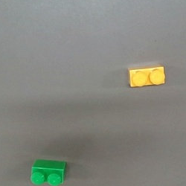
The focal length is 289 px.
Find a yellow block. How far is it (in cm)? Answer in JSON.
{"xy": [147, 77], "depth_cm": 52.4}
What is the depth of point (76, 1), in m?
0.530
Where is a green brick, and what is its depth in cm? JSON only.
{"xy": [48, 171], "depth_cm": 56.7}
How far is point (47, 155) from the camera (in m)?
0.598
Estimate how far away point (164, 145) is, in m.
0.596
